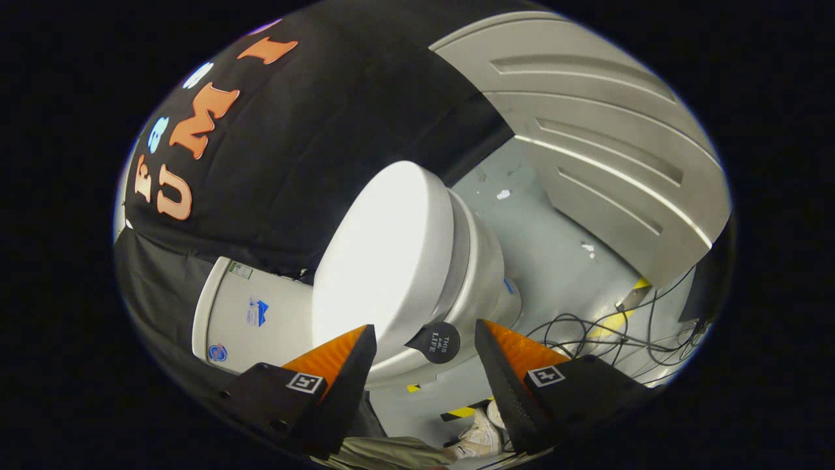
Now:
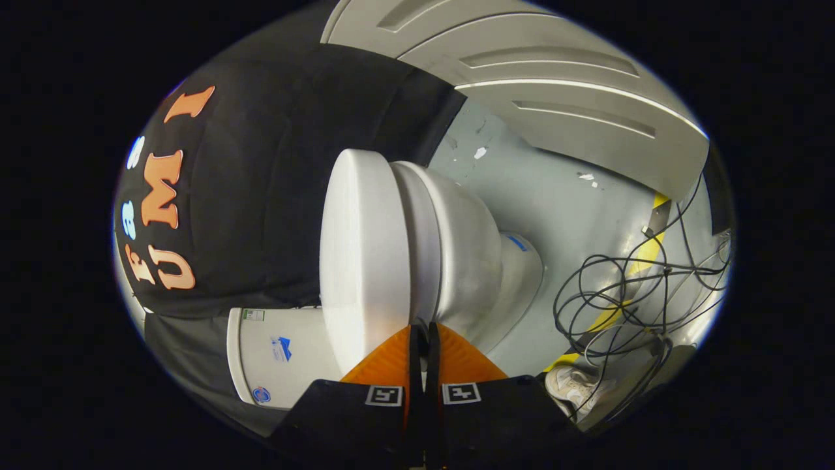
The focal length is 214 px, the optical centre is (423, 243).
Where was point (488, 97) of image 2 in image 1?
[537, 154]
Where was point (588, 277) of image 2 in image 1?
[555, 330]
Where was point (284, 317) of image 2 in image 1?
[270, 282]
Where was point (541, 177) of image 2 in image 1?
[548, 233]
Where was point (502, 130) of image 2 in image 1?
[531, 181]
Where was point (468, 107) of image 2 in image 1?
[507, 147]
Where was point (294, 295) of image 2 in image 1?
[277, 261]
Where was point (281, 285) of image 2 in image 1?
[265, 251]
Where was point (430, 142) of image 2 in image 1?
[460, 167]
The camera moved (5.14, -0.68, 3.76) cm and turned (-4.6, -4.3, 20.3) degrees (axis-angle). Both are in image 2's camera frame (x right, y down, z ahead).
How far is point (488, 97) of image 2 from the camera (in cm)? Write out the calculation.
Same point in image 1: (537, 154)
Lens distortion: too large to triangulate
Depth by eye ≈ 27.2 cm
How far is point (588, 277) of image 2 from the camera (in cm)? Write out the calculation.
Same point in image 1: (555, 330)
Lens distortion: too large to triangulate
Depth by eye ≈ 37.8 cm
